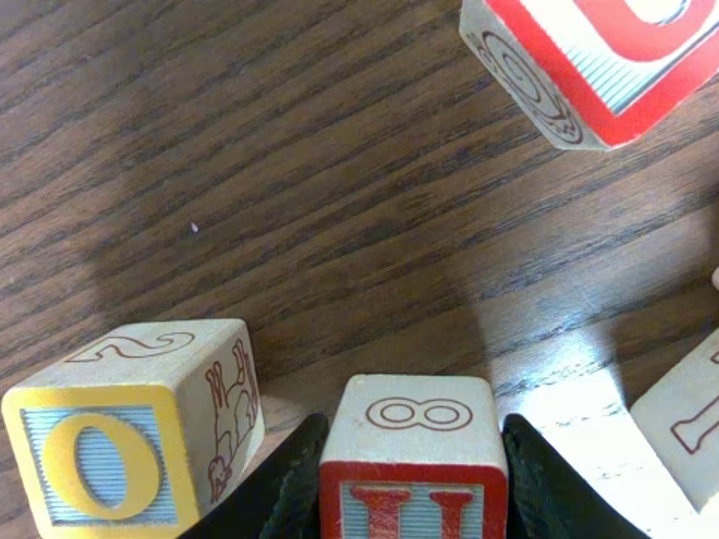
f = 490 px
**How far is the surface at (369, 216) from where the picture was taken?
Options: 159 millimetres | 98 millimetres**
98 millimetres

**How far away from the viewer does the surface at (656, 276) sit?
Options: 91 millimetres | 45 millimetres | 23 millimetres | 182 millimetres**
91 millimetres

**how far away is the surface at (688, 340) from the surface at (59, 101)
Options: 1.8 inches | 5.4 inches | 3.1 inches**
5.4 inches

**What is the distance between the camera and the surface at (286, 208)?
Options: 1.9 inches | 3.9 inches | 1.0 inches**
3.9 inches

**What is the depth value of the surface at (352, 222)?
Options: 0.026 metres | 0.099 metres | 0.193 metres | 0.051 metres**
0.099 metres

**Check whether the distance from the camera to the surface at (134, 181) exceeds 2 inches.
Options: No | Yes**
Yes

